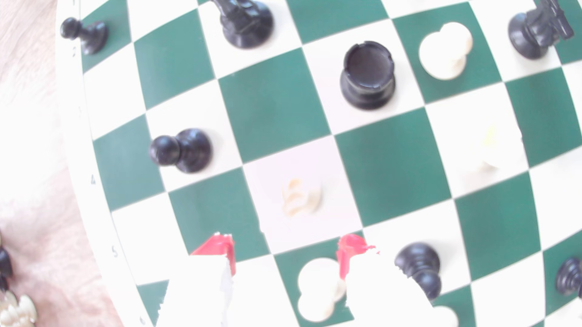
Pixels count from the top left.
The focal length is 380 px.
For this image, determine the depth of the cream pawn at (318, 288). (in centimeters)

12.9

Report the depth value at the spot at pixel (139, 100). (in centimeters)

15.2

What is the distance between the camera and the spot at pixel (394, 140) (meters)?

0.137

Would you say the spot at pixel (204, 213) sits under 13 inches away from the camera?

yes

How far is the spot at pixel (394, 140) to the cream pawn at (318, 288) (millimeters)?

62

